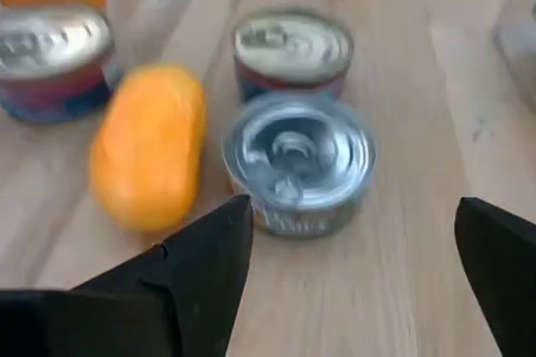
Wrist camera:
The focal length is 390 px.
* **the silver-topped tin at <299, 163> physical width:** 79 millimetres
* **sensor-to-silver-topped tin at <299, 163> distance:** 207 millimetres
